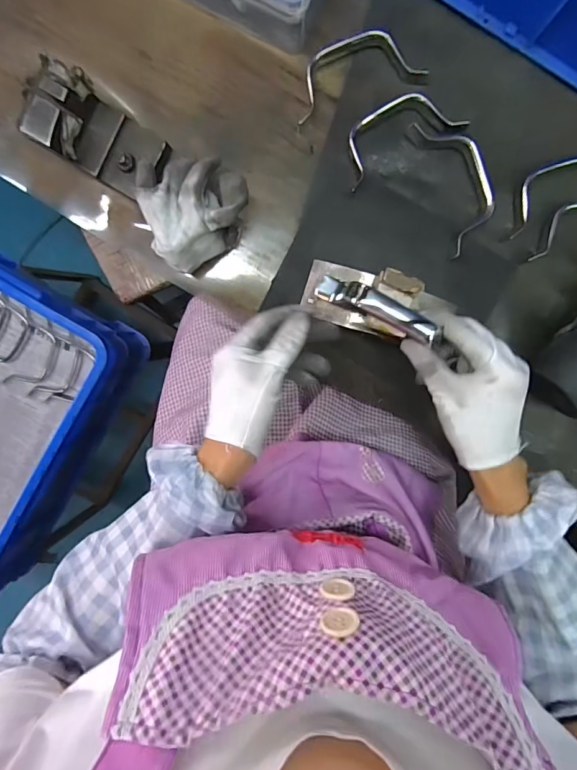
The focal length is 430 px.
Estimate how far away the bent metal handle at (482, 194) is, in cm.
41.2
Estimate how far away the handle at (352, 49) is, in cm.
40.3
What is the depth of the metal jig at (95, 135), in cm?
38.9
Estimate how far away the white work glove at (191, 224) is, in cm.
40.2
